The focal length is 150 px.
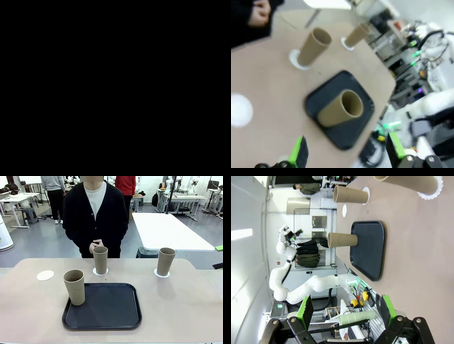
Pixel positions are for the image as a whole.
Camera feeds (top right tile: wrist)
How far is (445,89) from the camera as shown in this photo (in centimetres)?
191.3

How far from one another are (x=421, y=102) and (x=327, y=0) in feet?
3.342

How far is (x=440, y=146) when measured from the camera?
5.477 feet

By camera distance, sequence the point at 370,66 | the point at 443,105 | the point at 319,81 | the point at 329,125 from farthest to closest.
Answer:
the point at 370,66
the point at 443,105
the point at 319,81
the point at 329,125

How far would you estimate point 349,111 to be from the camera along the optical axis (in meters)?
0.492

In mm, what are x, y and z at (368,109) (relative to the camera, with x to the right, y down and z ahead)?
(127, 126, 717)

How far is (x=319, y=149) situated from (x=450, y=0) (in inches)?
200.04

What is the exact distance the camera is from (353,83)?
2.430ft

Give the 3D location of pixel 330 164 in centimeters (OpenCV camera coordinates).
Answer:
(-3.9, 28.0, 46.4)

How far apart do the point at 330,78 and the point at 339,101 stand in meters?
0.266

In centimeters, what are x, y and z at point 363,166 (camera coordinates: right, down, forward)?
(11.6, 43.9, 71.0)

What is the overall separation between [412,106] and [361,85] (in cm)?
41.0

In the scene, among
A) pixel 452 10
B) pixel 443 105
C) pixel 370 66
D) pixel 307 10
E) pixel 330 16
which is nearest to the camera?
pixel 443 105

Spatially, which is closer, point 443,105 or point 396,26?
point 443,105

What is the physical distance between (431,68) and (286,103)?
9.626 ft

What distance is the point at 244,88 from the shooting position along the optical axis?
400 mm

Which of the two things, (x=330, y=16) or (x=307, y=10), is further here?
(x=330, y=16)

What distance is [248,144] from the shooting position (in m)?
0.338

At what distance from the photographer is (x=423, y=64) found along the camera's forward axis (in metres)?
2.353

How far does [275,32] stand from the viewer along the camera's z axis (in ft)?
5.465

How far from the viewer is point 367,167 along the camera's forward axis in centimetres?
71.8

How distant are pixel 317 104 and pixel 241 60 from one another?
325 mm

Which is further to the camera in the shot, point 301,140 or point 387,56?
point 387,56
